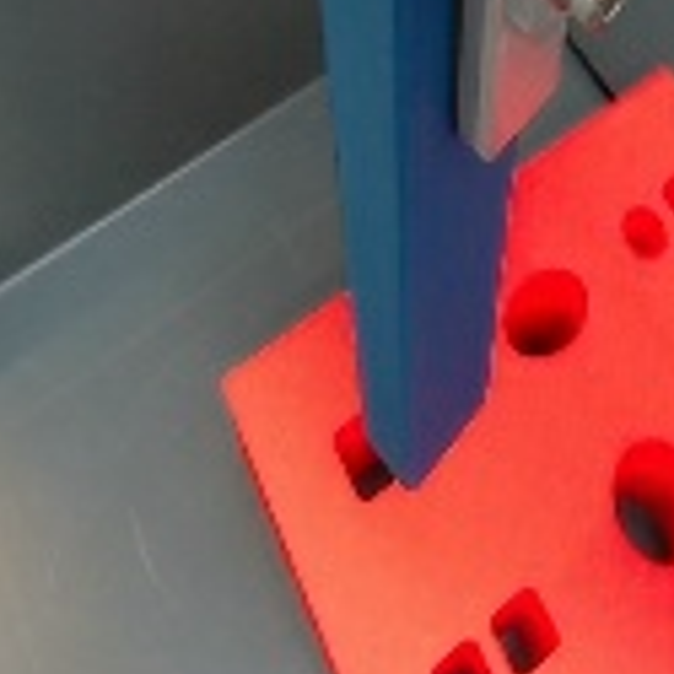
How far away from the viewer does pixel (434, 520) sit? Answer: About 30.9 centimeters.
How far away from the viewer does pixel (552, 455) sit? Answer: About 31.4 centimeters.
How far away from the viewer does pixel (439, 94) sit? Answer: About 13.6 centimeters.
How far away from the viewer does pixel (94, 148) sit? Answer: About 39.8 centimeters.
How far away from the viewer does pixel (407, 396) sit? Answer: About 20.3 centimeters.
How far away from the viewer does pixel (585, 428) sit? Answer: About 31.6 centimeters.
